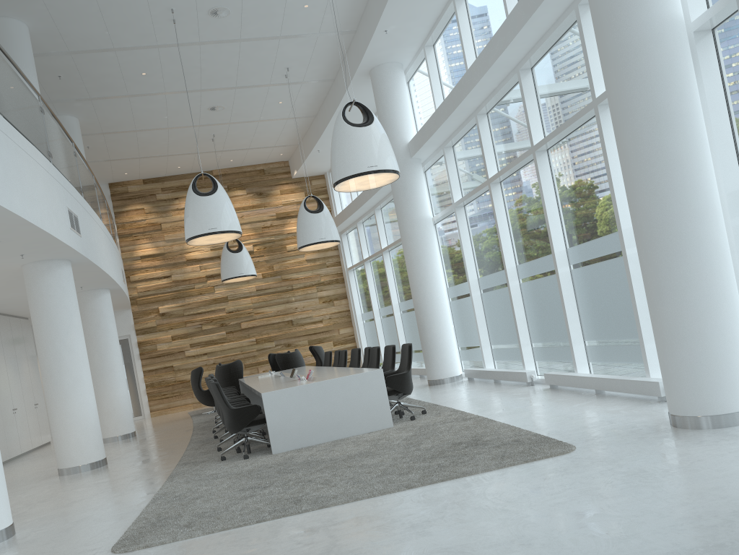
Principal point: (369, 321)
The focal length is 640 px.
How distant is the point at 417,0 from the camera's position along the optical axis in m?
9.98

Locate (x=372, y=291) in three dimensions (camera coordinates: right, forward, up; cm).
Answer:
(9, 1756, 83)

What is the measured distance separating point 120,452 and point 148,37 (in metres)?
6.94

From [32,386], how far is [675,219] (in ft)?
47.6

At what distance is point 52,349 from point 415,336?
8.35m

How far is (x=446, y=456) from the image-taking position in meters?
5.63

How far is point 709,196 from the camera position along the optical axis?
4.89 metres

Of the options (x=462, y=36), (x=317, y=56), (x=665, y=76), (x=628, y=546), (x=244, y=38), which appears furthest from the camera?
(x=317, y=56)

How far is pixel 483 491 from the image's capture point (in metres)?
4.37

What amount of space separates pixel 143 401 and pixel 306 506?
14.4m

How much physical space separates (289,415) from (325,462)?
4.21 ft

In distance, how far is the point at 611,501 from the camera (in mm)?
3657

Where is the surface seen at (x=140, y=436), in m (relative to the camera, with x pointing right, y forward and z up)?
(-4.67, 13.05, -2.33)

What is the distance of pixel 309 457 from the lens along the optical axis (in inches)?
268

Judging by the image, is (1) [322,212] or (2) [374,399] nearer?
(2) [374,399]

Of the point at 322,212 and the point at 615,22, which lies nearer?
the point at 615,22

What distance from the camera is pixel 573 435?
5.56 m

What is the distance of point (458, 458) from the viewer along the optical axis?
5.45 meters

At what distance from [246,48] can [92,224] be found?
4.22 metres

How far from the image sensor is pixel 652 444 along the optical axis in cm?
475

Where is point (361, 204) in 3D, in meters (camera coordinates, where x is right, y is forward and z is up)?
(-0.20, 15.77, 2.88)

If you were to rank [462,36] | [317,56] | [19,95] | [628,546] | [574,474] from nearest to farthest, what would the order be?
[628,546] → [574,474] → [19,95] → [462,36] → [317,56]

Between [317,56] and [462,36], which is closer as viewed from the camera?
[462,36]
